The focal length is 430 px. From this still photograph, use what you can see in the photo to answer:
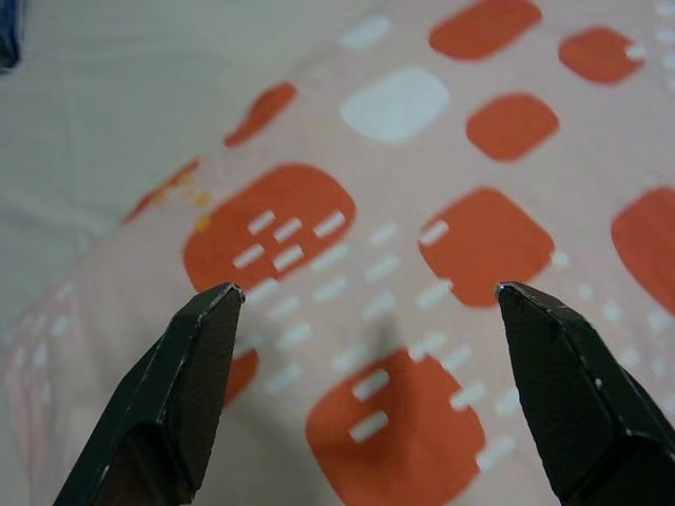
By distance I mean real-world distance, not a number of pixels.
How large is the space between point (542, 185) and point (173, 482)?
0.206 meters

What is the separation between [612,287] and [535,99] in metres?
0.109

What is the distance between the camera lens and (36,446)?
241 mm

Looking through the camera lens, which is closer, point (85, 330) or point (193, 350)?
point (193, 350)

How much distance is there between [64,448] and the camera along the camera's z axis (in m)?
0.213

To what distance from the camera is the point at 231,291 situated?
0.104 metres

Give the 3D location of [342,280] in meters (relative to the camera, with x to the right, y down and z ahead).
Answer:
(0.001, 0.013, 0.208)

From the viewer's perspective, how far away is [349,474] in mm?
181

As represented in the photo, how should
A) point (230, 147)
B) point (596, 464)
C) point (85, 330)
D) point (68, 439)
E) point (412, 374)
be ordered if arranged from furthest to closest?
point (230, 147)
point (85, 330)
point (68, 439)
point (412, 374)
point (596, 464)

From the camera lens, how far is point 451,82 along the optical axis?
0.244m

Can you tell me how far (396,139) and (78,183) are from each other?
1.340 ft

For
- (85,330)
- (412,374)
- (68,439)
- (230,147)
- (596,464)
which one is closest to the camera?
(596,464)

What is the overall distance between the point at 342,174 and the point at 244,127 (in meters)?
0.093

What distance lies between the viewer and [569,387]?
76 millimetres

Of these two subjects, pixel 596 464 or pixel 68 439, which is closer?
pixel 596 464

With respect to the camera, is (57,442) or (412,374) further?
(57,442)

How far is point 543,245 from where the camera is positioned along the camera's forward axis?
0.203m

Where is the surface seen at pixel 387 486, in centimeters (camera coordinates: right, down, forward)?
(1.9, 9.6, 17.7)

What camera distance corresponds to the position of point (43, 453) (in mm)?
233

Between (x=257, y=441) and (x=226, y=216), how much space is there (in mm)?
118

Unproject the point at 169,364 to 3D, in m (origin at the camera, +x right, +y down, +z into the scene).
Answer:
(-0.029, 0.019, 0.073)

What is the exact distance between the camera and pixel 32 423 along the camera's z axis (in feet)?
0.809

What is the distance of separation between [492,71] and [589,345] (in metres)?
0.211
